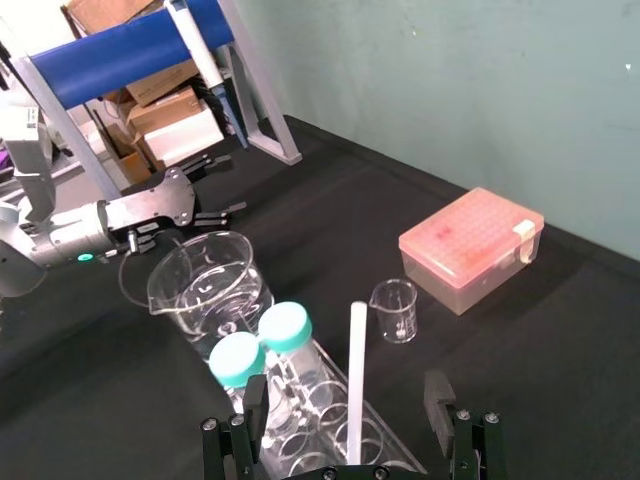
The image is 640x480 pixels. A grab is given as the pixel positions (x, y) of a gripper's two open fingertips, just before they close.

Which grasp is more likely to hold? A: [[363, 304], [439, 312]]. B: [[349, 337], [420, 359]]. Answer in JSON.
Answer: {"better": "A", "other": "slips"}

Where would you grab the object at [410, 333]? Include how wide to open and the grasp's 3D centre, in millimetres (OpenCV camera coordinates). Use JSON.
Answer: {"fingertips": [[363, 321], [430, 310]], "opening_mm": 63, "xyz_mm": [68, 65, 368]}

